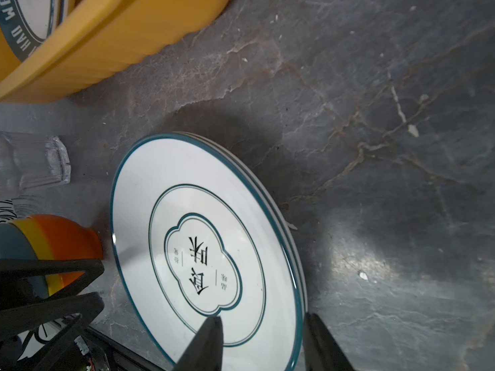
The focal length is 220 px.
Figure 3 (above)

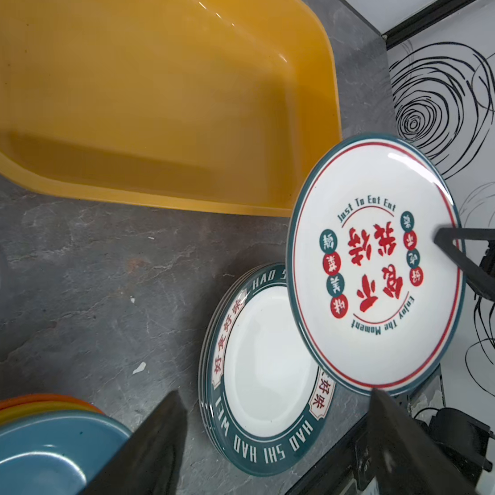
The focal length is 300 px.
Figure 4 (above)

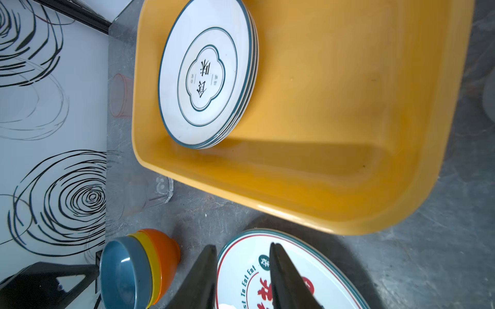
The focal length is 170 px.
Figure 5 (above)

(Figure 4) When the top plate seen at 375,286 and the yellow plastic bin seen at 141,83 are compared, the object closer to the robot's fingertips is the top plate.
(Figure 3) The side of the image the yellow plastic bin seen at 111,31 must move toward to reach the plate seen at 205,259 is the right.
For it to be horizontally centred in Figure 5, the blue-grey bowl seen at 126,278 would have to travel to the right.
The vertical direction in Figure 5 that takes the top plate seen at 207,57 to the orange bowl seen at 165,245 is down.
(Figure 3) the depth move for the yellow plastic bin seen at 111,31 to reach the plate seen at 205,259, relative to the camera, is farther
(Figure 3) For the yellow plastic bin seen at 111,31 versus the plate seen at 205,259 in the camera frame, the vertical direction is up.
